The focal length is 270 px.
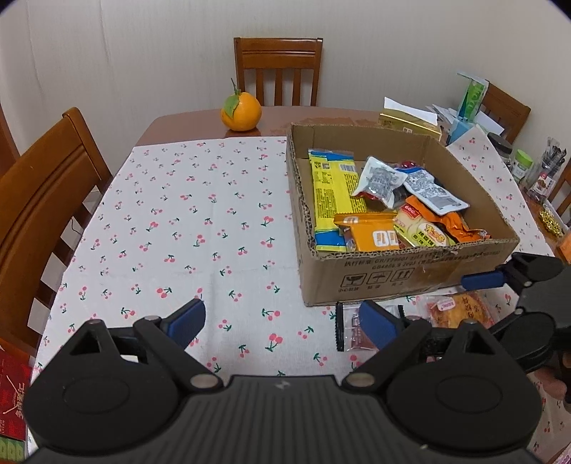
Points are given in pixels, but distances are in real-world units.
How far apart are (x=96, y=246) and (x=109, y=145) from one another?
130.0 cm

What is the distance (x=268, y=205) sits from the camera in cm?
34.2

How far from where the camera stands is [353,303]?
24.6cm

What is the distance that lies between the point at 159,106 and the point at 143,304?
4.019 feet

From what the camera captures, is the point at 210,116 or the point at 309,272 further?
the point at 210,116

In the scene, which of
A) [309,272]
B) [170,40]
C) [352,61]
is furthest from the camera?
[352,61]

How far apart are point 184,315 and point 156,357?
0.04m

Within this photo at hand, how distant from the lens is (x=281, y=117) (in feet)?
1.78

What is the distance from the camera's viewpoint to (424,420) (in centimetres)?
4.1

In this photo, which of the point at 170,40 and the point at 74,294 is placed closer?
the point at 74,294

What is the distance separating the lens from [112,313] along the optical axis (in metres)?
0.23

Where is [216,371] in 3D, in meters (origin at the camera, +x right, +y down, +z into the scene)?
(-0.056, 0.112, 0.202)

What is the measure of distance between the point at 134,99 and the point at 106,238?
3.764 feet

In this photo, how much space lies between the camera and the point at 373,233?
9.52 inches

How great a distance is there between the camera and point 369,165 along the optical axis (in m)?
0.34

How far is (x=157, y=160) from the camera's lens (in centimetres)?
41.8

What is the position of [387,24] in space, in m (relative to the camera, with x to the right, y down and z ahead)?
(0.492, -1.008, 0.862)

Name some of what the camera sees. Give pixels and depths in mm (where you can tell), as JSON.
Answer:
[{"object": "cloth", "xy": [186, 221], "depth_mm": 318}, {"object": "orange", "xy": [241, 111], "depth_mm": 446}, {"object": "dark red snack", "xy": [355, 331]}, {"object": "tissue box", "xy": [410, 120], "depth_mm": 440}, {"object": "golden cake", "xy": [457, 309], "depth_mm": 219}, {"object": "cardboard box", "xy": [410, 275], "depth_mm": 221}]
